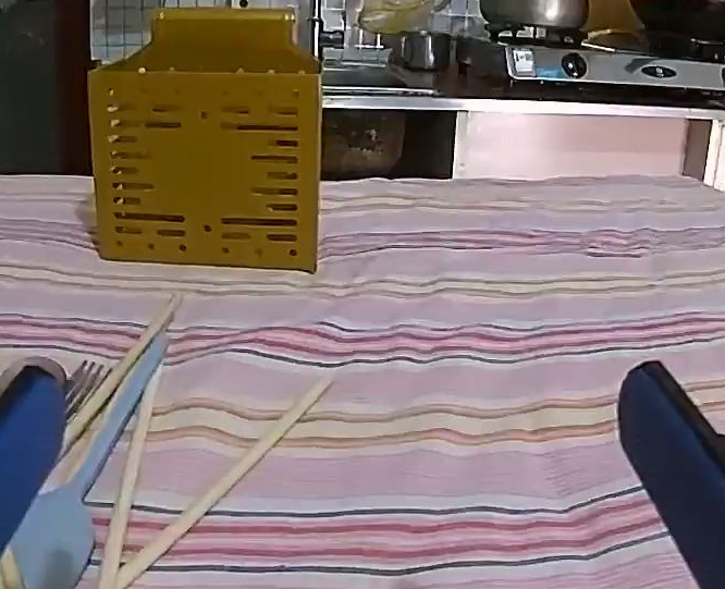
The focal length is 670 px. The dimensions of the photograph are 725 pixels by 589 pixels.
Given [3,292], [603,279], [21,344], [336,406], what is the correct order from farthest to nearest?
1. [603,279]
2. [3,292]
3. [21,344]
4. [336,406]

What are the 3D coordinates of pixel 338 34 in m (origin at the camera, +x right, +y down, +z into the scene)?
(-0.058, -0.626, 1.537)

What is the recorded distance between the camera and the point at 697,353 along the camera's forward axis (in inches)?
13.20

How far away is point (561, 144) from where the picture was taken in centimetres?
127.2

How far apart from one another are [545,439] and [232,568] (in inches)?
5.63

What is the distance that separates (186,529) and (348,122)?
108.3cm

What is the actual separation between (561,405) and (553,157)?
42.12 inches

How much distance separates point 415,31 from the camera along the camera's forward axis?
1.582m

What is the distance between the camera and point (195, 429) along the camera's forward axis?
0.916 ft

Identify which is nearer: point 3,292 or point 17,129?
point 3,292

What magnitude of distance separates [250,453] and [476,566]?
0.103m

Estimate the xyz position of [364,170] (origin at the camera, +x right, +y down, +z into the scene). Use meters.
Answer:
(0.004, -0.241, 1.291)

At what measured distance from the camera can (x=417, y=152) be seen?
50.84 inches

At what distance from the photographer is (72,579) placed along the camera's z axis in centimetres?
19.5

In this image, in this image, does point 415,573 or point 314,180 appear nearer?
point 415,573

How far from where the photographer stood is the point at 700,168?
1319 millimetres

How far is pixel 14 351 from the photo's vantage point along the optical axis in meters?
0.320

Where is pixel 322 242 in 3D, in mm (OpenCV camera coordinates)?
(-28, -37, 479)

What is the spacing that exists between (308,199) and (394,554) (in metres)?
0.262

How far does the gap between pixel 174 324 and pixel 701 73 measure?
4.428 ft

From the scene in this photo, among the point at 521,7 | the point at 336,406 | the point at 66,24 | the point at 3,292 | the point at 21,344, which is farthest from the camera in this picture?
the point at 66,24

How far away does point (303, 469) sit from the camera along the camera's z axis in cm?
26.2
